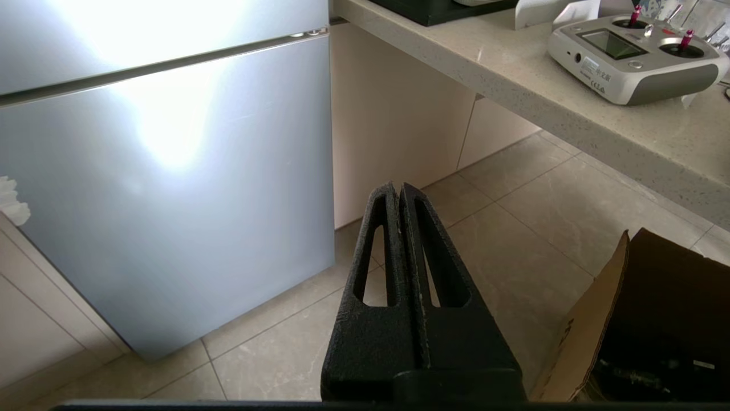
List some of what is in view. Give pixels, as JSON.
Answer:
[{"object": "tiled floor", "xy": [513, 228]}]

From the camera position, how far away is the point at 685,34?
0.471m

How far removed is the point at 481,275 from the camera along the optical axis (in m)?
1.315
